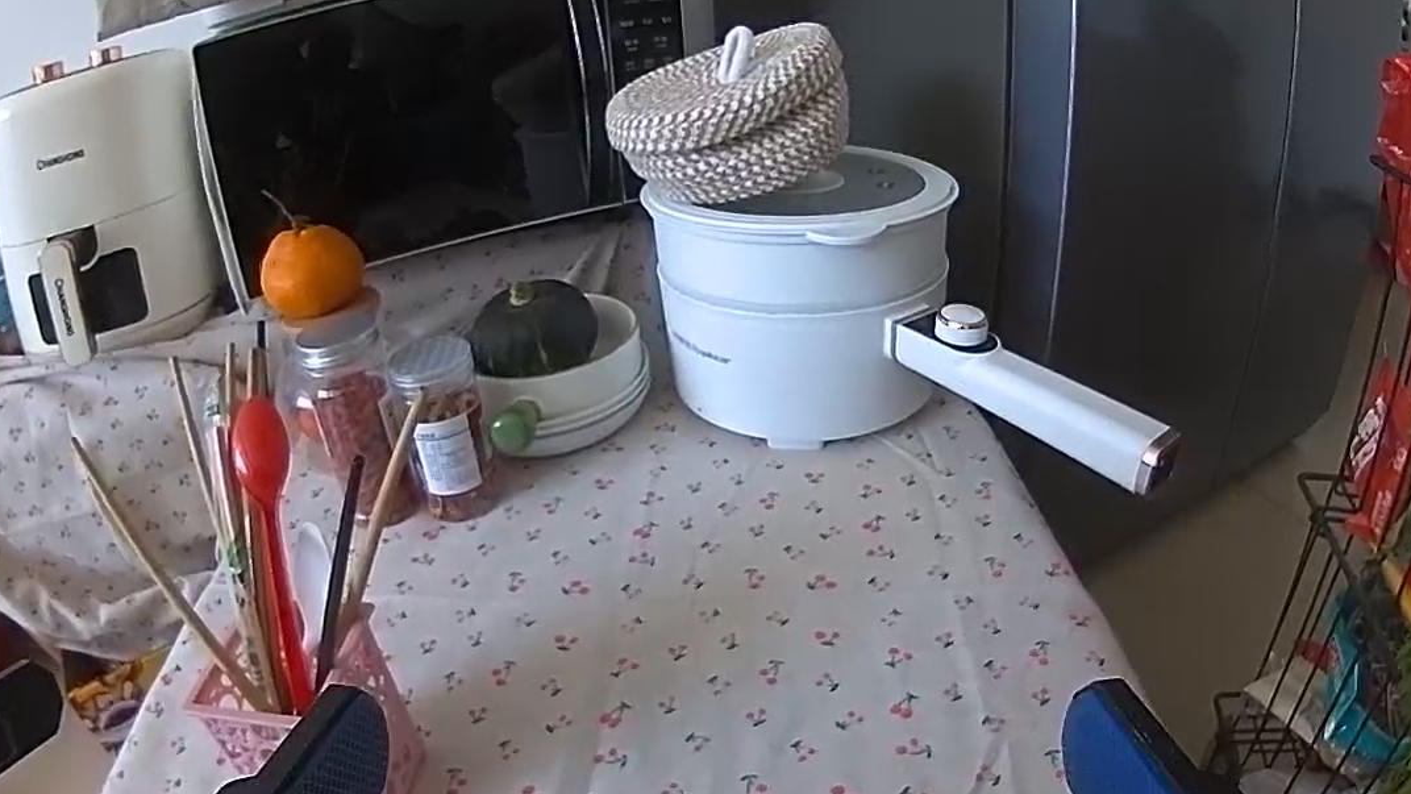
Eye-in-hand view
Prompt: What is the position of the dark squash in centimeters, measured from the camera along the axes x right, y down, z forward?
Response: -15.6, -10.0, 63.1

Prompt: Give the 3D coordinates of the woven lid relative to the camera origin, in centimeters, with the axis convention x right, y down, z forward.
Response: 0.0, -22.6, 50.2

